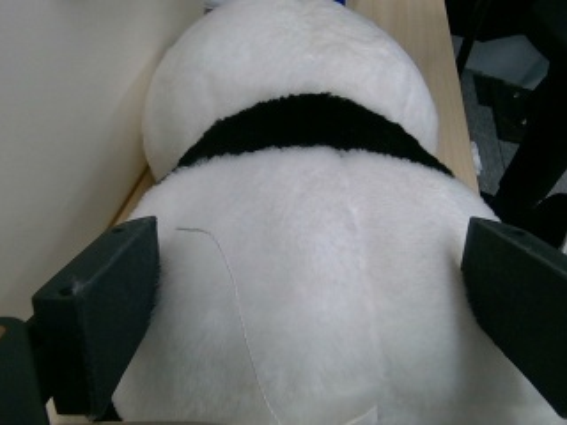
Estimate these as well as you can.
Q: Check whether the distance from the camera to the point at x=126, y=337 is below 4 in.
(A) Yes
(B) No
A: A
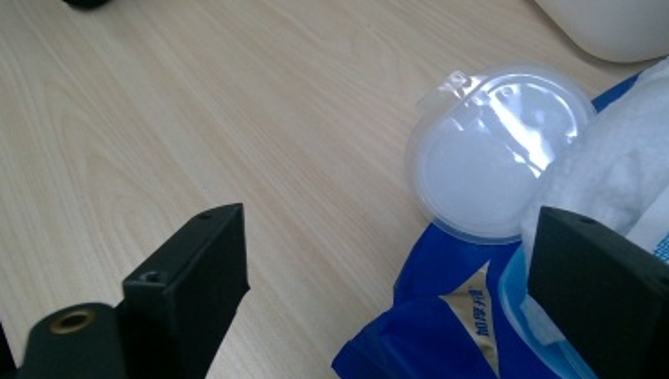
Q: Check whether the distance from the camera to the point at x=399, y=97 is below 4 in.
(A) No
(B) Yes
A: A
